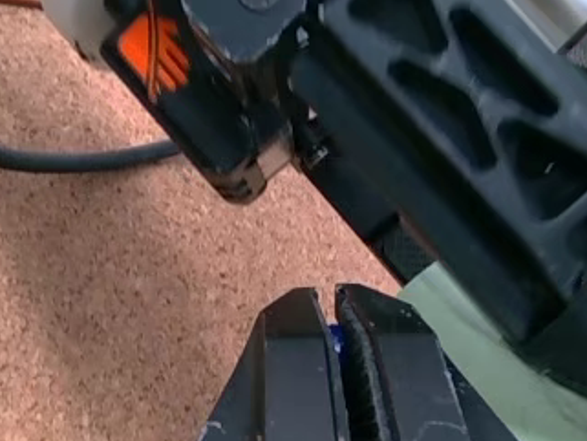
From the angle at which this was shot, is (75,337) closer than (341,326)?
No

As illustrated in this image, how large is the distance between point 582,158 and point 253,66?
4.5cm

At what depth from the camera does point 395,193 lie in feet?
0.334

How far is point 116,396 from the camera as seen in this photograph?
0.530 ft

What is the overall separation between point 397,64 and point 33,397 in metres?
0.105

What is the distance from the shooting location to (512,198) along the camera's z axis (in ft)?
0.309

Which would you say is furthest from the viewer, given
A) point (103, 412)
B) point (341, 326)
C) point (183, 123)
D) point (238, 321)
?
point (238, 321)

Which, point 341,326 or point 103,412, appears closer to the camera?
point 341,326

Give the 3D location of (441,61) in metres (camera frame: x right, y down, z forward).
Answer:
(0.020, -0.021, 0.098)

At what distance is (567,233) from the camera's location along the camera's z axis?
9.4 centimetres

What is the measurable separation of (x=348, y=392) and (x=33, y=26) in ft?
0.646

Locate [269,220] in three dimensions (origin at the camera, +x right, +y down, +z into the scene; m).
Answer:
(-0.008, 0.000, 0.234)

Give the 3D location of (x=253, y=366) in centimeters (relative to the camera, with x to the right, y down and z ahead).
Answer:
(-0.5, 1.6, 7.8)

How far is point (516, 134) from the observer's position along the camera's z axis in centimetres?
9.8

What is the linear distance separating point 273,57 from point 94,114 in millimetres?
135

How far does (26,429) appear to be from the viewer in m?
0.144

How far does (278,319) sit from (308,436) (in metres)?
0.020

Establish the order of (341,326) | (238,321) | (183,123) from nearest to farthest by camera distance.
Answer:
(341,326), (183,123), (238,321)

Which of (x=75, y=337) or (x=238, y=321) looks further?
(x=238, y=321)

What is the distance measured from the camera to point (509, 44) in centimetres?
9.8

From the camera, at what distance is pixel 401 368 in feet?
0.240

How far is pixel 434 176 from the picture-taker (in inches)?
3.96

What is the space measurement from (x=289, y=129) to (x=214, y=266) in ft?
0.320
